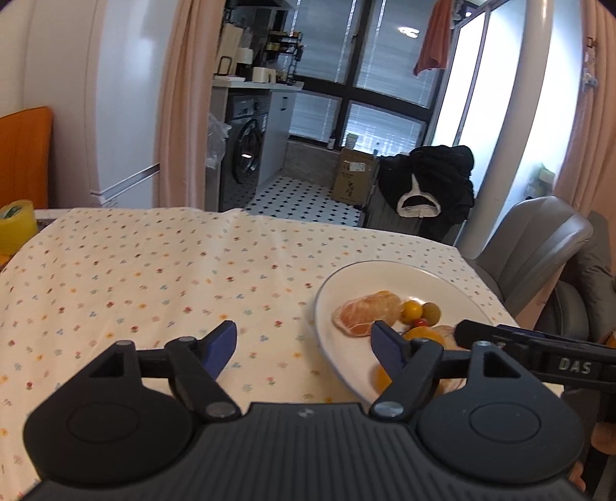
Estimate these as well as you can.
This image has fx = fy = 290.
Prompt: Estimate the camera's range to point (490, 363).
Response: 7.9cm

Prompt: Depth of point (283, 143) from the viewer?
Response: 247.3cm

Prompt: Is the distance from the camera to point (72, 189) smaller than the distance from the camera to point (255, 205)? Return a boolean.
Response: True

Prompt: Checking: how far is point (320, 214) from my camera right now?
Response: 217.6cm

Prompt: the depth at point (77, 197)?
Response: 70.7cm

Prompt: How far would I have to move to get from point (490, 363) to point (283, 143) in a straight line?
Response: 264.0cm

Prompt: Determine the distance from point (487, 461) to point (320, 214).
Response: 217.2cm

